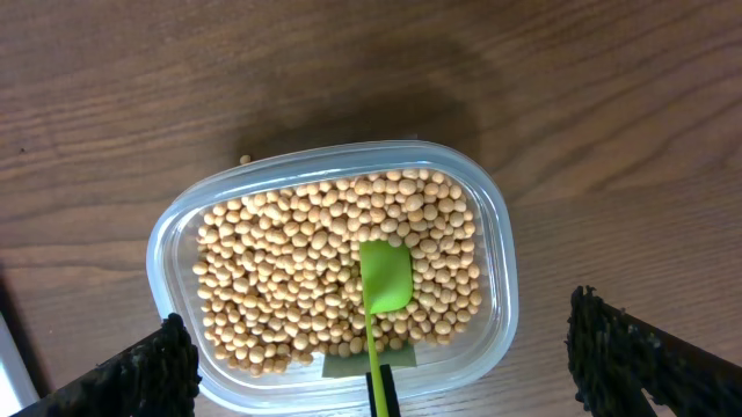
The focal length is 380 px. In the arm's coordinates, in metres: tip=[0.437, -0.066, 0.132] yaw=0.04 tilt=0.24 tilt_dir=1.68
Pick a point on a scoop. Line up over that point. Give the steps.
Scoop: pixel (385, 260)
Going straight down, the gripper lands at: (371, 249)
Gap right in the image ≈ 0.007 m
Gap up in the image ≈ -0.004 m
Image right, in the arm's axes = (cos(yaw), sin(yaw)) = (cos(0.04), sin(0.04)) = (0.999, 0.040)
Image up, in the arm's axes = (-sin(yaw), cos(yaw)) = (-0.040, 0.999)
Move = gap right * image right + gap up * image up = 0.007 * (0.999, 0.040) + (-0.004) * (-0.040, 0.999) = (0.007, -0.004) m
Target = tip + move = (0.437, -0.066) + (0.007, -0.004) = (0.444, -0.070) m
Length of the move = sqrt(0.007^2 + (-0.004)^2) = 0.008 m
Lined up before the move (within 0.02 m)? 0.008 < 0.02, so yes
